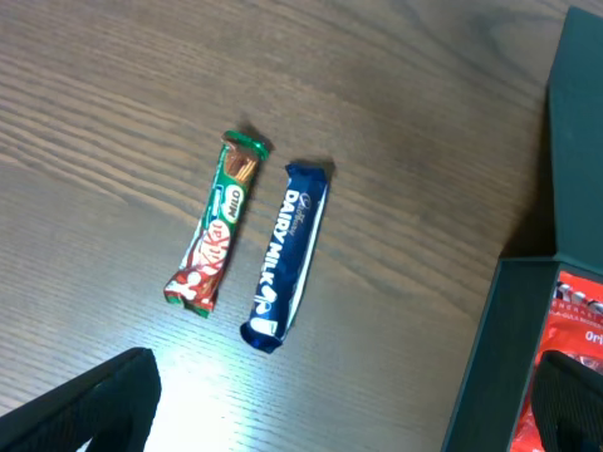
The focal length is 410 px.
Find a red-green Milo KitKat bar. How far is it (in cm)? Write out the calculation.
Location: (190, 289)
Opposite edges: (185, 306), (250, 137)
Span in pixels = √((250 - 185)² + (306 - 137)²) = 181 px
True span ≈ 13.7 cm
Depth = focal length × true span / span in pixels = 410 × 13.7 / 181 = 31.0 cm
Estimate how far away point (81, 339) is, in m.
0.313
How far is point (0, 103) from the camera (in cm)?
32.1
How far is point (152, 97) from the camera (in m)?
0.331
